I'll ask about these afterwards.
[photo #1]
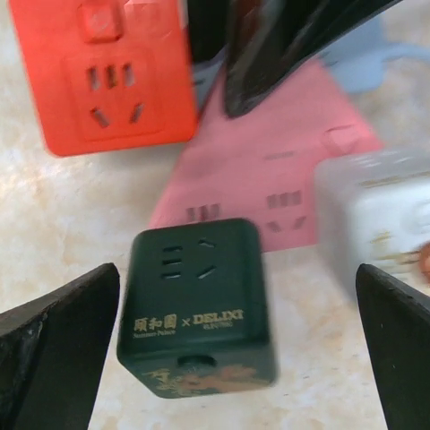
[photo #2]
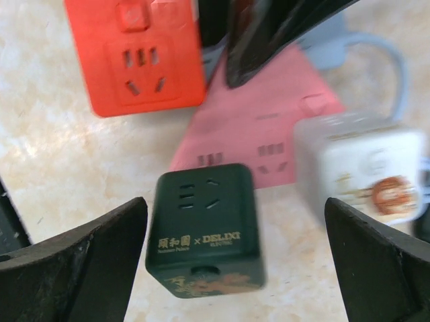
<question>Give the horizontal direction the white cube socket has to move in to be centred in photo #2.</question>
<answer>left</answer>
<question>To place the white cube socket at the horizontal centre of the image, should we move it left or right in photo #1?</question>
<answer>left</answer>
